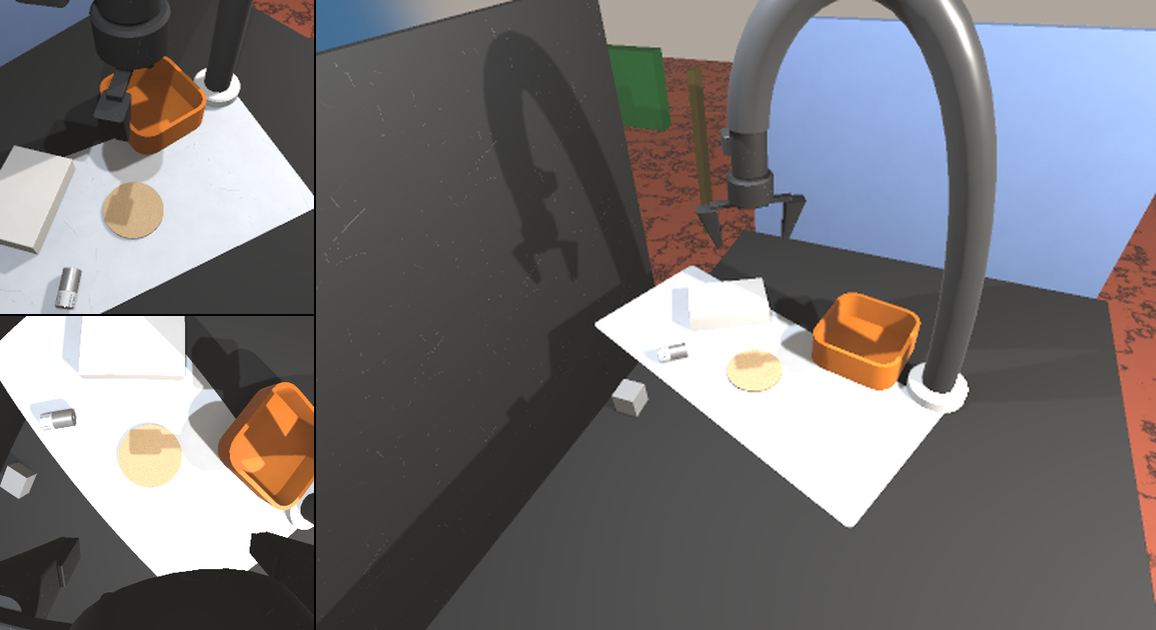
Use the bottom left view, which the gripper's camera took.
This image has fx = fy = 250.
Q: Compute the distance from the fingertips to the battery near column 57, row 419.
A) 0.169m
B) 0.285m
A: B
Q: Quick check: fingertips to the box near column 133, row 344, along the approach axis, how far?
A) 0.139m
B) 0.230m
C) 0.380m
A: B
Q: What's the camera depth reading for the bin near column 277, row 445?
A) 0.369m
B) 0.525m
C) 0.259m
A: A
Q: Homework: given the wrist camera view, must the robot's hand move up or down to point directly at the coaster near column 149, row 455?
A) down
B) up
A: B
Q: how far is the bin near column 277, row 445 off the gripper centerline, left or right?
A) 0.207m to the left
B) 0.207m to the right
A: B
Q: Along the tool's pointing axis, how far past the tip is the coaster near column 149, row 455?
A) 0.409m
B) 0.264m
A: B
